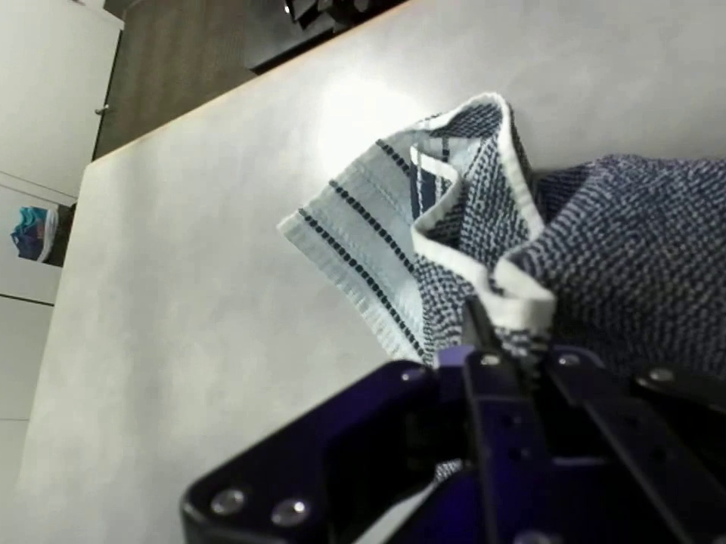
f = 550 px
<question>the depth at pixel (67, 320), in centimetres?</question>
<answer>Pixel (67, 320) is at a depth of 66.9 centimetres.</answer>
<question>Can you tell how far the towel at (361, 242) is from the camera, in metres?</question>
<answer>Relative to the camera, the towel at (361, 242) sits at a depth of 0.335 metres.</answer>
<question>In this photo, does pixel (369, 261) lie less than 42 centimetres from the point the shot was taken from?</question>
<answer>yes</answer>
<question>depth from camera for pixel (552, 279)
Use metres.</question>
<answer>The range from the camera to pixel (552, 279) is 0.168 metres.</answer>
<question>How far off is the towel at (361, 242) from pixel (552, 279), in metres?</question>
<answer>The Euclidean distance from pixel (552, 279) to the towel at (361, 242) measures 0.178 metres.</answer>
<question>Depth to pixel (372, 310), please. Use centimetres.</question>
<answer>Along the camera's viewing axis, pixel (372, 310) is 34.1 centimetres out.</answer>
